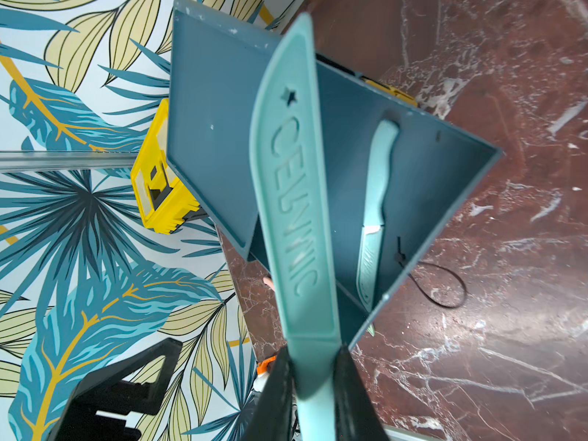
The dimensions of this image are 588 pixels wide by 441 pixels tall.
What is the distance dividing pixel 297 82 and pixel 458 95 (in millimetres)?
320

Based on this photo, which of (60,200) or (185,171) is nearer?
(185,171)

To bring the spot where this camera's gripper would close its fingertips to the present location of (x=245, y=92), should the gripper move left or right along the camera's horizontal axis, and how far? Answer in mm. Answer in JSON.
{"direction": "left", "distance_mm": 49}

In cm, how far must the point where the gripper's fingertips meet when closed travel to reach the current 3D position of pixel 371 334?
39.2

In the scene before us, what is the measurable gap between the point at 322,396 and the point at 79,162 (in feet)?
2.711

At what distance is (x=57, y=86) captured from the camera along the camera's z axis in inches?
18.91

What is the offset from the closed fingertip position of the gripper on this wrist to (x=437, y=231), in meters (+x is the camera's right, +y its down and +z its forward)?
(0.076, -0.043, 0.042)

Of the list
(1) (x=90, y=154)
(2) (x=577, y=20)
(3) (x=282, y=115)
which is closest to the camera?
(3) (x=282, y=115)

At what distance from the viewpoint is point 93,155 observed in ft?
2.256

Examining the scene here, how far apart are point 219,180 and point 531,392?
0.439 meters

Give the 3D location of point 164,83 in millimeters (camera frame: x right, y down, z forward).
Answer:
(-275, -273, 547)

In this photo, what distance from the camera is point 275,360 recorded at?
86 millimetres

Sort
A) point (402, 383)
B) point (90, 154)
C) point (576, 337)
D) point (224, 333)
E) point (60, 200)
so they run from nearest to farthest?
point (576, 337) < point (402, 383) < point (60, 200) < point (90, 154) < point (224, 333)

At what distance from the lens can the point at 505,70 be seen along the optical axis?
25.1cm

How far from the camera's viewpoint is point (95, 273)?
644 mm

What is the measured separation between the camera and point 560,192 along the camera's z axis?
237 mm

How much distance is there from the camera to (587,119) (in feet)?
0.707

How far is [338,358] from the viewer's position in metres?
0.084

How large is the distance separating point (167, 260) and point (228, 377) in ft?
1.222

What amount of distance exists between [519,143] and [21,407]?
2.995ft

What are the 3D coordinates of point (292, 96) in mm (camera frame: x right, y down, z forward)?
(0, -28, 60)

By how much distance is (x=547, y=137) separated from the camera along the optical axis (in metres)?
0.237

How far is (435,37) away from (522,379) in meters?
0.408

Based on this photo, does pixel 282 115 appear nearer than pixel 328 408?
Yes

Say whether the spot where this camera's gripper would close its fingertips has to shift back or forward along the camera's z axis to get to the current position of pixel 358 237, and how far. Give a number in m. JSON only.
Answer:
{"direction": "forward", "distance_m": 0.147}

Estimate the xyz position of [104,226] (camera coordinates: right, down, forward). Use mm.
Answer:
(-489, 13, 682)

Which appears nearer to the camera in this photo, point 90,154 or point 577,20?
point 577,20
